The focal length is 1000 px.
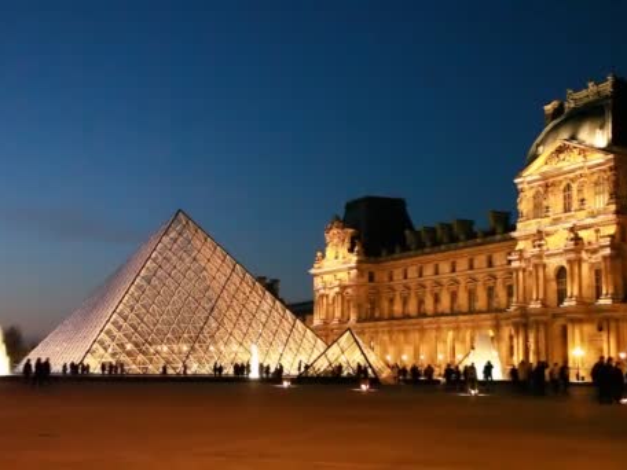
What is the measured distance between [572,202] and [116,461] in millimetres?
43635

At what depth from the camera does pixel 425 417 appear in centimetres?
1435

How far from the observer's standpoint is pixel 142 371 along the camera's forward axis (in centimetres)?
3771

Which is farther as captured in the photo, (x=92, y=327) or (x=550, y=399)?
(x=92, y=327)

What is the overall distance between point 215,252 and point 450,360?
22.6m

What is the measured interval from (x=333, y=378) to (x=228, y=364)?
5.65m

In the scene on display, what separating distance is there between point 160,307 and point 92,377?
528cm

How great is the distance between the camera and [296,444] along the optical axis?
964 cm

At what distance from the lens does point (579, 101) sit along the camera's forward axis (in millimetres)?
51699

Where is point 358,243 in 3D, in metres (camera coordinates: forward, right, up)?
(69.39, 3.09, -0.62)

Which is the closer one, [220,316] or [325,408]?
[325,408]

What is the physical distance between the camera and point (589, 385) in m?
39.2

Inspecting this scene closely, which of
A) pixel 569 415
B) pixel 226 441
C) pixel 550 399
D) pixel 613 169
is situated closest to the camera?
pixel 226 441

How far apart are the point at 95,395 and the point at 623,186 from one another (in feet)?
110

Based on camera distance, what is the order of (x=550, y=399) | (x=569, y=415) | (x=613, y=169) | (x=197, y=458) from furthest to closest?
(x=613, y=169)
(x=550, y=399)
(x=569, y=415)
(x=197, y=458)

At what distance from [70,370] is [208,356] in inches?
211

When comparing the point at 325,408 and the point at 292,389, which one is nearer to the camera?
the point at 325,408

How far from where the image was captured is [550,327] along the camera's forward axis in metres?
49.7

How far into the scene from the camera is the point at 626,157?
157 feet

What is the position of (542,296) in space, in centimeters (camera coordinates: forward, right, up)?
(5038, 1145, -306)

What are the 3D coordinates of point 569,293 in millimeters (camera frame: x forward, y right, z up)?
(48245, 12272, -2800)

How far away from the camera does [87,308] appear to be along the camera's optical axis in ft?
135

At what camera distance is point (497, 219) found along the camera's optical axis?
60964 millimetres
